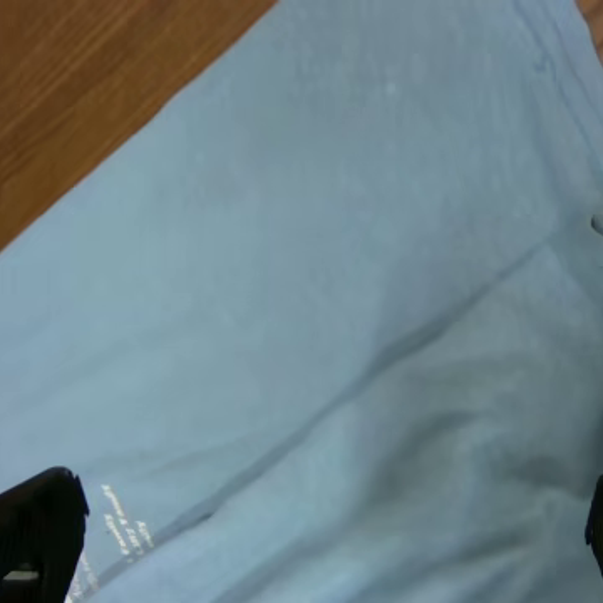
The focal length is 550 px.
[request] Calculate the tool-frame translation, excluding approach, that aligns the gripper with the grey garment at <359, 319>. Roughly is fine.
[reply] You'd move 1 cm to the right and 2 cm down.
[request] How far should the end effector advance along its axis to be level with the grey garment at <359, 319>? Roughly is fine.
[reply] Close to 11 cm.
